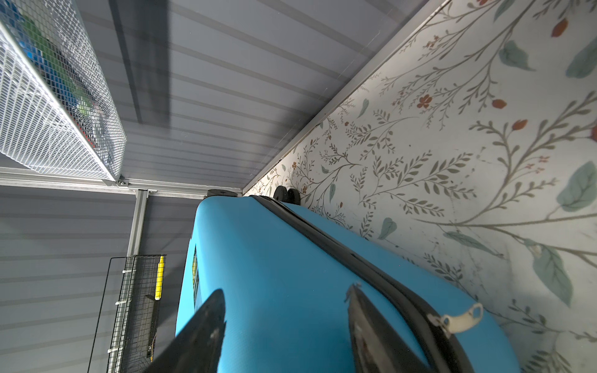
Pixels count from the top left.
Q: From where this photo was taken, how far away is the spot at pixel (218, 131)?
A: Around 20.3 inches
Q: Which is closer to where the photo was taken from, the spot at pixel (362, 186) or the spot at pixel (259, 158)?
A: The spot at pixel (362, 186)
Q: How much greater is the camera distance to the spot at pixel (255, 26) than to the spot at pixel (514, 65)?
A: Around 4.4 inches
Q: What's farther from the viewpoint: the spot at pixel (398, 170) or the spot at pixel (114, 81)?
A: The spot at pixel (114, 81)
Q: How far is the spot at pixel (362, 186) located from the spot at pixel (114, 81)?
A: Around 17.2 inches
